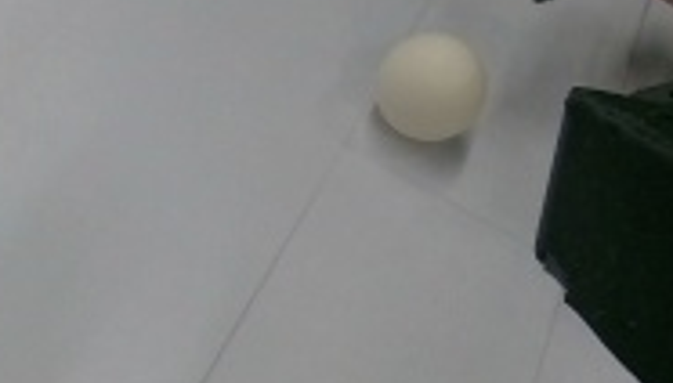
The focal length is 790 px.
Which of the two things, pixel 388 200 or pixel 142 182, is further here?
pixel 388 200

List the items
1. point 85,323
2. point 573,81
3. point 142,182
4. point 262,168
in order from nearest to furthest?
point 85,323 < point 142,182 < point 262,168 < point 573,81

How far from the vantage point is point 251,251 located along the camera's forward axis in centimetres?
26.2

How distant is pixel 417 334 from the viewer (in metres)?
0.265

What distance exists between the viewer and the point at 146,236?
0.251 m

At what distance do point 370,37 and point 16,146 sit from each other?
6.37 inches

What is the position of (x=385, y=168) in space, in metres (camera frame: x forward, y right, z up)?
(0.304, 0.017, 0.009)

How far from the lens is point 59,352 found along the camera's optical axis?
0.218 m

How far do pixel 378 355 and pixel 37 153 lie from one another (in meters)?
0.131

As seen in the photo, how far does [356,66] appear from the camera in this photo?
33.3cm

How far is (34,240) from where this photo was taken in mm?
236

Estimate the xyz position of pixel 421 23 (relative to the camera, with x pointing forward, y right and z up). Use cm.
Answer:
(36.3, 3.6, 7.5)

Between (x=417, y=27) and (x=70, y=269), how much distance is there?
198 mm

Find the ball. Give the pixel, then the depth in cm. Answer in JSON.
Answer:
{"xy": [436, 92], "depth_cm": 29.0}

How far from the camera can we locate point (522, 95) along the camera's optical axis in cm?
35.5

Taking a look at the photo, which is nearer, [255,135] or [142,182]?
[142,182]

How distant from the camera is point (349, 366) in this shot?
0.249 metres

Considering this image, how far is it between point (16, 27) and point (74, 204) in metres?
0.085
